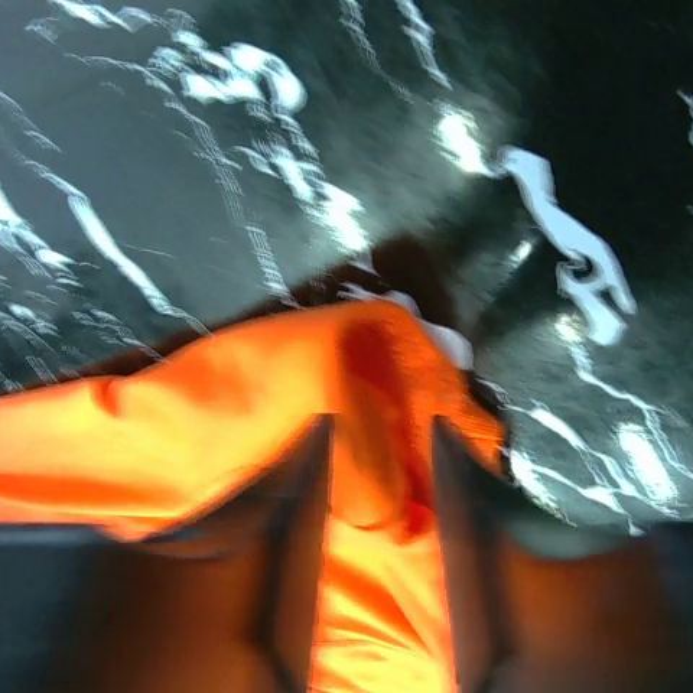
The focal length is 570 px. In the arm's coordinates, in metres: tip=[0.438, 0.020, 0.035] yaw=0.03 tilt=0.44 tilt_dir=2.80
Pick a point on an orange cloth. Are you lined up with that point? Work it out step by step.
Orange cloth: pixel (129, 455)
Spot straight below the gripper: (407, 381)
Gap right in the image ≈ -0.133 m
Gap up in the image ≈ -0.089 m
Image right, in the arm's axes = (cos(yaw), sin(yaw)) = (cos(0.03), sin(0.03)) = (1.000, 0.030)
Image up, in the arm's axes = (-sin(yaw), cos(yaw)) = (-0.030, 1.000)
Move = gap right · image right + gap up · image up = -0.133 · (1.000, 0.030) + (-0.089) · (-0.030, 1.000) = (-0.130, -0.093) m
Target = tip + move = (0.438, 0.020) + (-0.130, -0.093) = (0.308, -0.073) m
Length of the move = √((-0.130)² + (-0.093)²) = 0.160 m
Lined up (within 0.02 m)? 0.160 ≥ 0.02, so no
